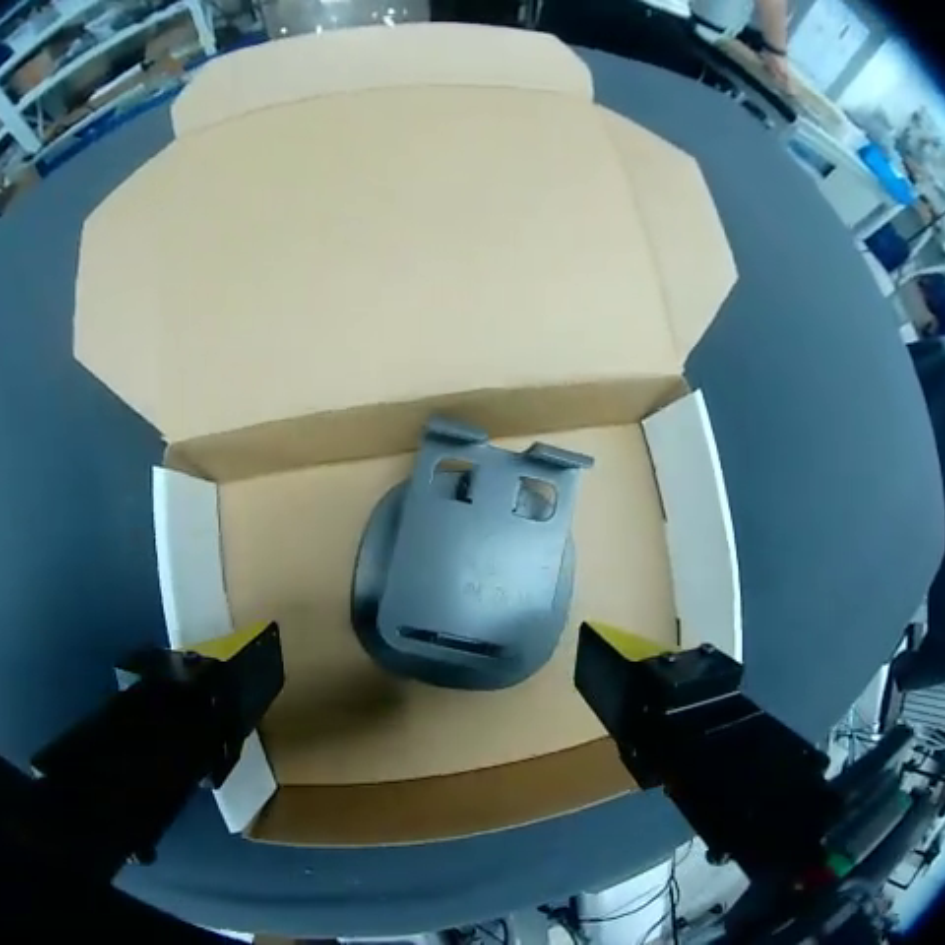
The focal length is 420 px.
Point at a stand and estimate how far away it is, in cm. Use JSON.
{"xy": [465, 573], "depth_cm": 14.2}
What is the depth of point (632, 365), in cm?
13.6
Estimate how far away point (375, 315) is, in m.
0.127
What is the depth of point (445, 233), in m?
0.123
